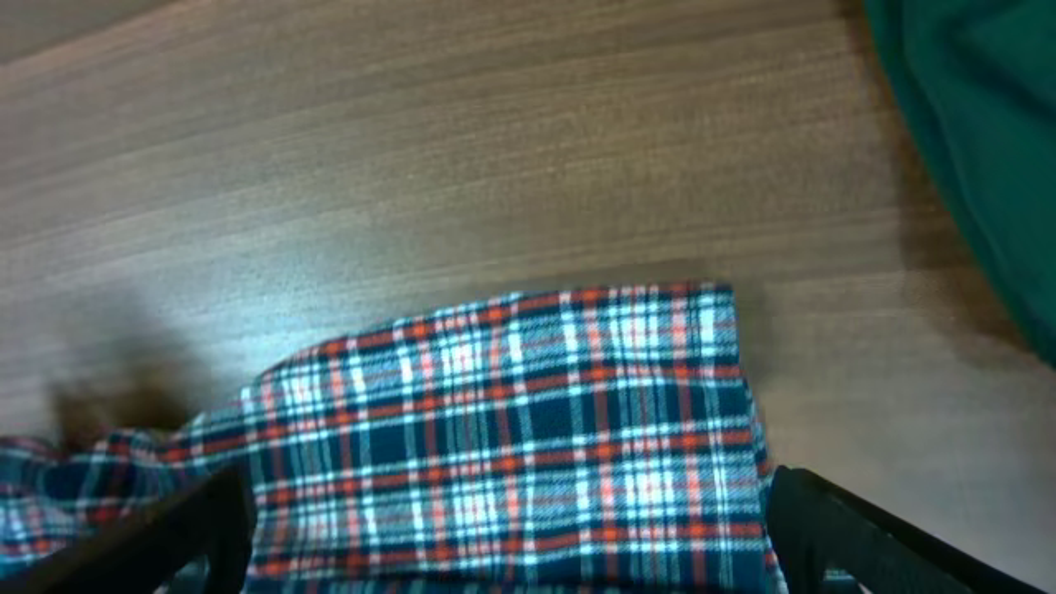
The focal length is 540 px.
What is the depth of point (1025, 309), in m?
0.204
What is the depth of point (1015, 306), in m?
0.210
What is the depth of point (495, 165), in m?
0.283
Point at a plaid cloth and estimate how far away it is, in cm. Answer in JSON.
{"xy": [507, 443], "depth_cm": 26.4}
